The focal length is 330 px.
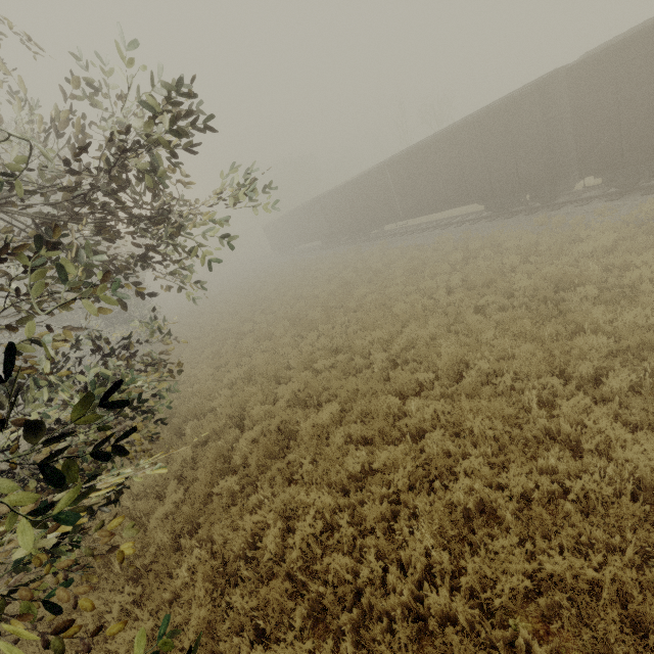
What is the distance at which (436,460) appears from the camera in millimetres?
5094

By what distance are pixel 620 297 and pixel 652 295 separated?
64cm

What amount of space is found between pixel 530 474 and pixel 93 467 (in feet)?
19.6

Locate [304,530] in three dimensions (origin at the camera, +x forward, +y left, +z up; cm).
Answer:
(484, 34, -302)

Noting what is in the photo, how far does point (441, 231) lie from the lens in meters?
19.2

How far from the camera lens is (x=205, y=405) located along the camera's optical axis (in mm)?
10719

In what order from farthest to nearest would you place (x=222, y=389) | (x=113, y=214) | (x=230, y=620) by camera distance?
(x=222, y=389), (x=113, y=214), (x=230, y=620)

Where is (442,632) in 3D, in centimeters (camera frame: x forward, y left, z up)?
(356, -126, -332)

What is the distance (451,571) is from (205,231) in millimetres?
5504

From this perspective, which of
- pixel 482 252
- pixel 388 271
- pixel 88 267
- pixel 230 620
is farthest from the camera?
pixel 388 271

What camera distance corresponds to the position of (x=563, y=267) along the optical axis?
9.92 meters

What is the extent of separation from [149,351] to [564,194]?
18108 millimetres

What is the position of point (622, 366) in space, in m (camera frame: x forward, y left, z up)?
(5.68, -5.13, -0.68)

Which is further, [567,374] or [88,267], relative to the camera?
[567,374]

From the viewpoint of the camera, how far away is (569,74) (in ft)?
36.1

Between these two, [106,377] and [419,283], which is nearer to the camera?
[106,377]

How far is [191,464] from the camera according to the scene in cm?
824

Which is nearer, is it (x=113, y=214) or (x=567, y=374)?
(x=113, y=214)

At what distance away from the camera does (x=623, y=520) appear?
3459 millimetres

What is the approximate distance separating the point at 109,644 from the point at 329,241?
29.4 m

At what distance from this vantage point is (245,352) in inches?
537

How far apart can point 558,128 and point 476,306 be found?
8.92m

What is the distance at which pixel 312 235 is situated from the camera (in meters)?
33.6
